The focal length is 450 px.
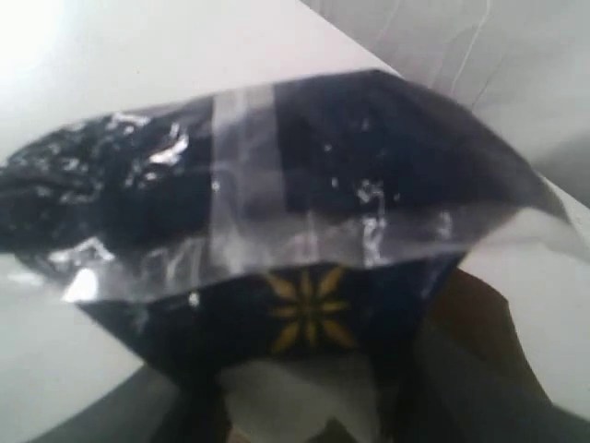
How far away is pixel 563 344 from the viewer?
18.86 inches

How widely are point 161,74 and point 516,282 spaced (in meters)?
0.516

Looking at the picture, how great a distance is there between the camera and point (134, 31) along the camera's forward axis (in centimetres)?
66.0

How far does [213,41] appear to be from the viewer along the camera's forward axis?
66.4 centimetres

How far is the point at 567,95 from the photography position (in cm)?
63.7

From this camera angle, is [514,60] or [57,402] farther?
[514,60]

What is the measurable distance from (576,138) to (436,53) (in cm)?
24.2

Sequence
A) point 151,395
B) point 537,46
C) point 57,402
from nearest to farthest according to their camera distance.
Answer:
point 151,395, point 57,402, point 537,46

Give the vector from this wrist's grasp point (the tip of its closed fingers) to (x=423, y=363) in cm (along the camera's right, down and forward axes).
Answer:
(2.1, -0.5, -4.0)

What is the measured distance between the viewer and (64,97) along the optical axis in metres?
0.590

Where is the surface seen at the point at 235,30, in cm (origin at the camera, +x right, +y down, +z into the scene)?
(-8.6, -25.4, 67.9)

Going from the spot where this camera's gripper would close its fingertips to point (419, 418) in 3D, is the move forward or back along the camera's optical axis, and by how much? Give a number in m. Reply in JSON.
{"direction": "back", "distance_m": 0.041}

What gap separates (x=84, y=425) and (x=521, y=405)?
0.063 meters

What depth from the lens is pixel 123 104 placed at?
592 mm

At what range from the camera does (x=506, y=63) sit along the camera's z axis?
68.1cm

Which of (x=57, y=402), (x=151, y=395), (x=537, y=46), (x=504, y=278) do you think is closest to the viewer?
(x=151, y=395)

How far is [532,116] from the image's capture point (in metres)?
0.684

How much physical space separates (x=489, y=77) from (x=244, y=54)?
0.377 meters

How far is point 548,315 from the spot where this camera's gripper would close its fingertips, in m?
0.471

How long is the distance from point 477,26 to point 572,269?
1.233ft

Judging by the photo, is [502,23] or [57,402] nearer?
[57,402]

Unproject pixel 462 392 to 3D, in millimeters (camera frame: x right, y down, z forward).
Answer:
(26, 29, 70)

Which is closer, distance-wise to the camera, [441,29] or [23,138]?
[23,138]

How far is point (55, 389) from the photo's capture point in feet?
1.386

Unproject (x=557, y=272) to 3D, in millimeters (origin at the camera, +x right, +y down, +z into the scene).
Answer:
(299, 80, 520)

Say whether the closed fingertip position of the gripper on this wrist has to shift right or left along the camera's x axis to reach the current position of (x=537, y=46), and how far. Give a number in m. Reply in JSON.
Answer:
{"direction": "right", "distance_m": 0.335}
